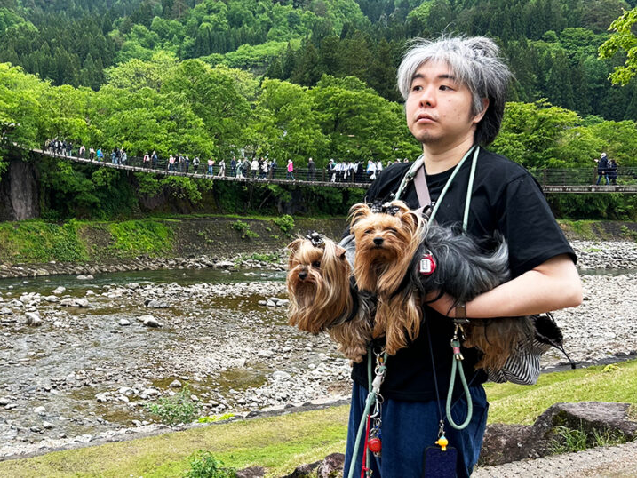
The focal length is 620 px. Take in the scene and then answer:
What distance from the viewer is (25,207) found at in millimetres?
29944

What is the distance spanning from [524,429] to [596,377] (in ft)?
14.5

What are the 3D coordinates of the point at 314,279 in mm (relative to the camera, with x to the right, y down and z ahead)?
(-11, 119, 1840)

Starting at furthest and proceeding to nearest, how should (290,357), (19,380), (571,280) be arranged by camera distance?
(290,357), (19,380), (571,280)

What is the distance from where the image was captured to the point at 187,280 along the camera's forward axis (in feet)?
79.3

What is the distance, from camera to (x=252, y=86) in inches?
2355

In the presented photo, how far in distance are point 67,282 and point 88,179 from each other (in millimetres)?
11436

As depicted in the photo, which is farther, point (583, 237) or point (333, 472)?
point (583, 237)

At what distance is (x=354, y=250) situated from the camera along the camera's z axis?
190 centimetres

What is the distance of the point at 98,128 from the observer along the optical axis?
32.8 meters

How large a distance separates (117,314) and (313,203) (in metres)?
27.2

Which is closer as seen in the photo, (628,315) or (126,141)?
(628,315)

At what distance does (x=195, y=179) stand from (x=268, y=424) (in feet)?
95.3

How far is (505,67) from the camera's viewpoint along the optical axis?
6.50 ft

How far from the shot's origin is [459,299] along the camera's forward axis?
5.86 feet

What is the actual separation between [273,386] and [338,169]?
2522 centimetres

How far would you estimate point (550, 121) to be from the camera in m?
45.2

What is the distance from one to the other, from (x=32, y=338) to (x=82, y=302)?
13.9 feet

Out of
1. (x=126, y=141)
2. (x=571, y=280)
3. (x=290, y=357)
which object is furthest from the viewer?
(x=126, y=141)

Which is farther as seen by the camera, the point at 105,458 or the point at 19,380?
the point at 19,380

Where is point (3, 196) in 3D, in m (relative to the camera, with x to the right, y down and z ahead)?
(-15.04, -2.02, 28.99)

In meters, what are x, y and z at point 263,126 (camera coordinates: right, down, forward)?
(-3.56, -7.23, 39.92)

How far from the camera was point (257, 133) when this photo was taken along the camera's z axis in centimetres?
3903
